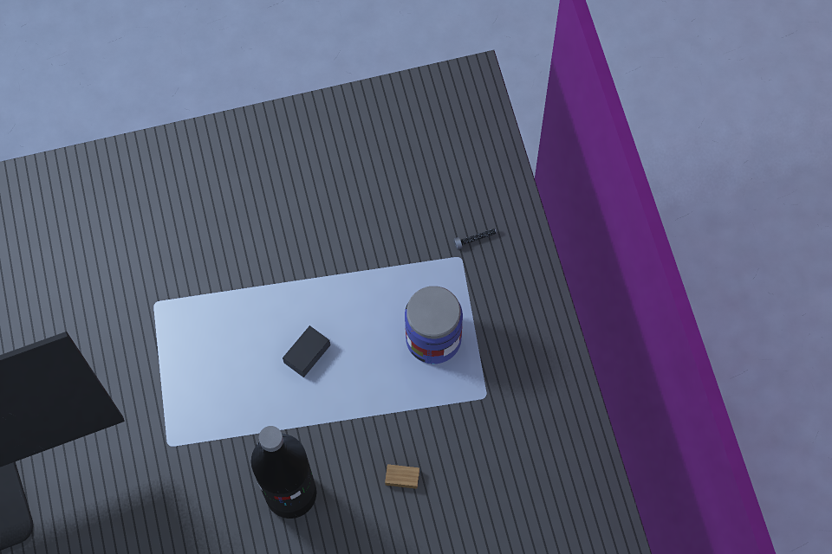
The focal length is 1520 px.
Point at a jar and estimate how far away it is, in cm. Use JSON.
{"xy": [433, 325], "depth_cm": 219.8}
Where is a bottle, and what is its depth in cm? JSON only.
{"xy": [283, 473], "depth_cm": 202.9}
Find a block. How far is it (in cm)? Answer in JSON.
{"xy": [402, 476], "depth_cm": 222.6}
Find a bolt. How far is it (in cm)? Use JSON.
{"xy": [472, 238], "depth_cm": 237.0}
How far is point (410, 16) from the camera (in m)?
3.595
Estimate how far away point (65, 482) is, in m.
2.244
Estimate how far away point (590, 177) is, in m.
2.523
